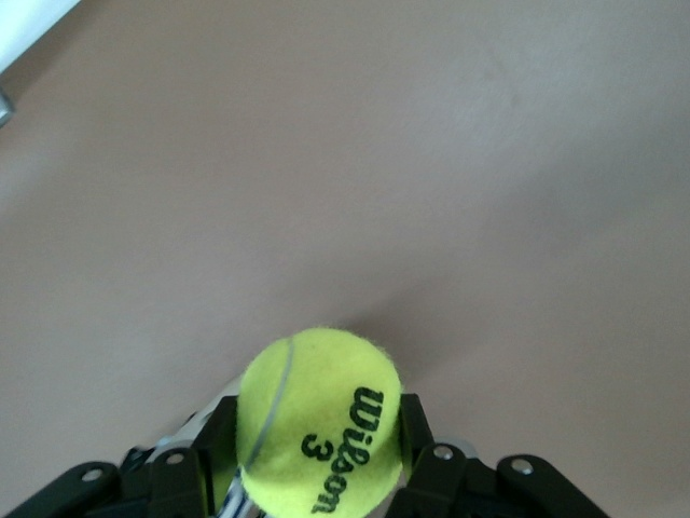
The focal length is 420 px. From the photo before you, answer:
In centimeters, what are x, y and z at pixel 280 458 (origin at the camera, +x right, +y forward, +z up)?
(-2.1, 12.8, -6.1)

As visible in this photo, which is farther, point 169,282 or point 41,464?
point 41,464

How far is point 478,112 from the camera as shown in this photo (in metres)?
0.366

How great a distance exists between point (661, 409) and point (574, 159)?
24.3 cm

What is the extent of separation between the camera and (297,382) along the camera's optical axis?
0.443 ft

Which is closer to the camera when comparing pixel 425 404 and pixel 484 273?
pixel 484 273

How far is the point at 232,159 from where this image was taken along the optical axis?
40.1 cm

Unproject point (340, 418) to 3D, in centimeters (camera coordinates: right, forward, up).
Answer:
(-0.2, 12.9, -4.9)

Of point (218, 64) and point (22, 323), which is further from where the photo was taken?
point (22, 323)

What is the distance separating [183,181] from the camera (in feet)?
1.347

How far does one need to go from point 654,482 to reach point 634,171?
11.46 inches

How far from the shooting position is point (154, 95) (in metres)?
0.402

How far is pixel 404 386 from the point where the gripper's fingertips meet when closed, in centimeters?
26.3

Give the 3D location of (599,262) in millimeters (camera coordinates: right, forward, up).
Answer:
(225, 369, -2)

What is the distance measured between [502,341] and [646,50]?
10.76 inches

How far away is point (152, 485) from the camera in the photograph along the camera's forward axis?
3.99 inches

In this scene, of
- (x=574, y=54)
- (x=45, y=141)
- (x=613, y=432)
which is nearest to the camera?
(x=574, y=54)

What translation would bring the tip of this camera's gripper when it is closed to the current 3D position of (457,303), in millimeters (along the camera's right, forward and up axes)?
(114, 227, 19)

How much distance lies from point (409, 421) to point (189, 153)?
0.359 meters

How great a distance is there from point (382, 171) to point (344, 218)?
0.184 ft

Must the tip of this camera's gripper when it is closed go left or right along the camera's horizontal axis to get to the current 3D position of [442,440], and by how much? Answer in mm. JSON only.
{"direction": "right", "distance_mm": 39}

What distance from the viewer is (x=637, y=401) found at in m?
0.381

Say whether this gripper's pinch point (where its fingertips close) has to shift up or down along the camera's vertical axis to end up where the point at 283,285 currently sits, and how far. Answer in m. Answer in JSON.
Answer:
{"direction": "up", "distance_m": 0.035}

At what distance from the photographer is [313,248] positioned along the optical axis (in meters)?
0.403

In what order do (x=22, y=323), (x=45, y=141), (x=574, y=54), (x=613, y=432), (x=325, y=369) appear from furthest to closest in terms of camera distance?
1. (x=22, y=323)
2. (x=45, y=141)
3. (x=613, y=432)
4. (x=574, y=54)
5. (x=325, y=369)

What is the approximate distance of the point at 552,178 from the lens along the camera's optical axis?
365 mm

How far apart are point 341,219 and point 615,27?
0.280m
